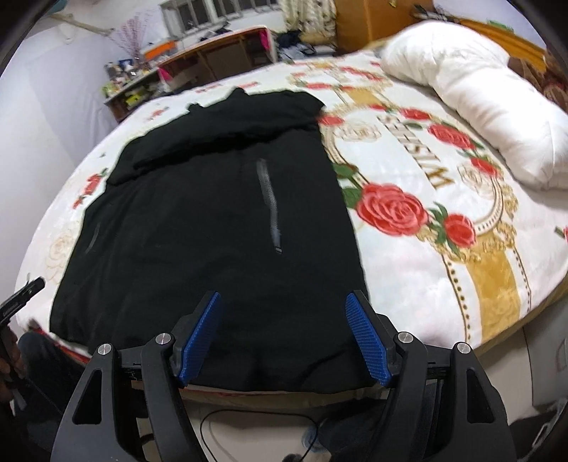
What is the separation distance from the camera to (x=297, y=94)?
41.6cm

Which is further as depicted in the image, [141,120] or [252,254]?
[141,120]

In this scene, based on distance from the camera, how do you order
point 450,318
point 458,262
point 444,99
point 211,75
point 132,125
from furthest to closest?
point 211,75 > point 132,125 > point 444,99 > point 458,262 > point 450,318

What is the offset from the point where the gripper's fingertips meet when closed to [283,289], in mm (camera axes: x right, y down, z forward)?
(-1, 6, 50)

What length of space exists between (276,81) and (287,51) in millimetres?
963

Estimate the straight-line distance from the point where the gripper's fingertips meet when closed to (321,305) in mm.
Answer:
48

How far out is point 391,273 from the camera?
0.20m

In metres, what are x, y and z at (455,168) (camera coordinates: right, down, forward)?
(0.297, -0.120, 0.273)

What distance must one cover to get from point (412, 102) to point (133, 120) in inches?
50.22

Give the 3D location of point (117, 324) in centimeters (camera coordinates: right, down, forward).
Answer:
(-17.9, 9.3, 17.2)

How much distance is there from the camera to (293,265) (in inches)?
7.53

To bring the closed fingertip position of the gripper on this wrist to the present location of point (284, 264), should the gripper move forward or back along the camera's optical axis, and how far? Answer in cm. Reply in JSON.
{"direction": "forward", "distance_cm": 6.4}

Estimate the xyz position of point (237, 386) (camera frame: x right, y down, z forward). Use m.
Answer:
(-0.036, 0.116, 0.141)

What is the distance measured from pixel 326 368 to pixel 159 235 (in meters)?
0.23

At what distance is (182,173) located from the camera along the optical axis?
1.059 feet

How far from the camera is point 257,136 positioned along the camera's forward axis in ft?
1.11

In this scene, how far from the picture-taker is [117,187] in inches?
14.86

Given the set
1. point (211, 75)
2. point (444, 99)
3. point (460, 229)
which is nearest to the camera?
point (460, 229)

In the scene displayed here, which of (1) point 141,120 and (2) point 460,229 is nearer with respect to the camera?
(2) point 460,229

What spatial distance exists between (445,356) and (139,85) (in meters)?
2.31

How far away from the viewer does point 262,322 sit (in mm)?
165

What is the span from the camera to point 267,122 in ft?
1.11

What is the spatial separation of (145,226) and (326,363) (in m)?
0.27

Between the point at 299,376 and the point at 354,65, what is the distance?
1.22 metres

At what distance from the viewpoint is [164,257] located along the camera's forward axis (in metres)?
0.22

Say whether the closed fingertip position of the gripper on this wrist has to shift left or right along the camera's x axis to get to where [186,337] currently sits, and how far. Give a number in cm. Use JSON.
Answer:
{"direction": "left", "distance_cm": 3.8}
